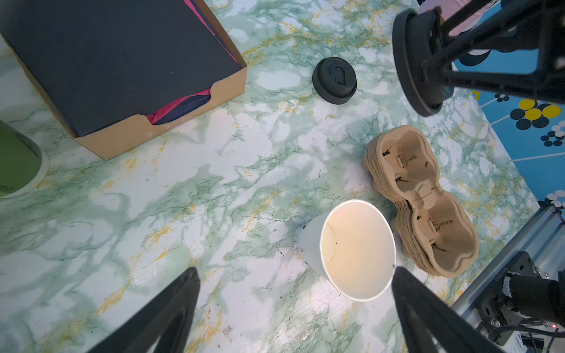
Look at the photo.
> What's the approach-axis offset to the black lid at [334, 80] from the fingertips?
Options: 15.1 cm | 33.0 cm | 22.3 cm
33.0 cm
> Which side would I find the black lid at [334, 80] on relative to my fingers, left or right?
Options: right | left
right
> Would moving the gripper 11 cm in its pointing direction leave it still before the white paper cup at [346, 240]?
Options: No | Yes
Yes
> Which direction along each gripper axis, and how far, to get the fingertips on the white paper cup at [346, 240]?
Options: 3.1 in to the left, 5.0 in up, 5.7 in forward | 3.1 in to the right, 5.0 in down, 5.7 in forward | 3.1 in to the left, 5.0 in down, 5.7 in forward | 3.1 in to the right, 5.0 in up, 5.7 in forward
3.1 in to the right, 5.0 in down, 5.7 in forward
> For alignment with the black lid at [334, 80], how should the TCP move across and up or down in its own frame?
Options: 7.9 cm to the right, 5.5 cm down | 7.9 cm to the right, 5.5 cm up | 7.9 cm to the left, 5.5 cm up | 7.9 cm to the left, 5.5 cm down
7.9 cm to the right, 5.5 cm up
